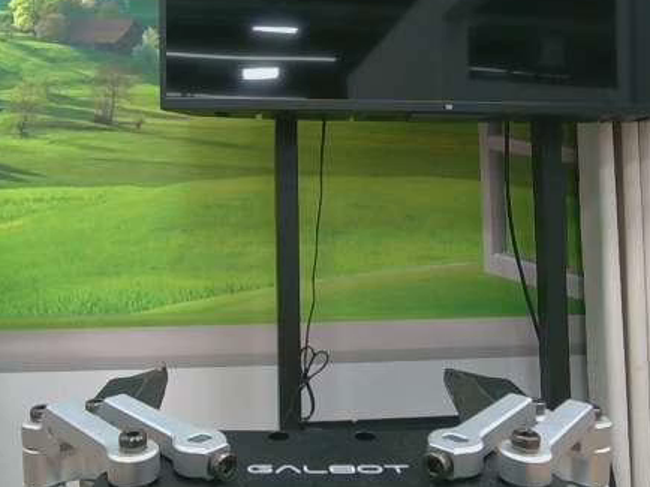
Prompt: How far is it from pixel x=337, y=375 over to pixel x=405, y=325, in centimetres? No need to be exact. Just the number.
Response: 17

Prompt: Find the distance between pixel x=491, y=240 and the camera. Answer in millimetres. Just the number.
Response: 1264

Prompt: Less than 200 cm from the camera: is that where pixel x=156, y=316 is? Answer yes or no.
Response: Yes.

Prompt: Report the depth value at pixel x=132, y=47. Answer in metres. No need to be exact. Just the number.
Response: 1.18

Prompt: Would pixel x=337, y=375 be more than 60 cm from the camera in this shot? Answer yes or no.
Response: Yes.

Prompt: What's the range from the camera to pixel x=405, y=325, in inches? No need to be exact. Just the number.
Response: 48

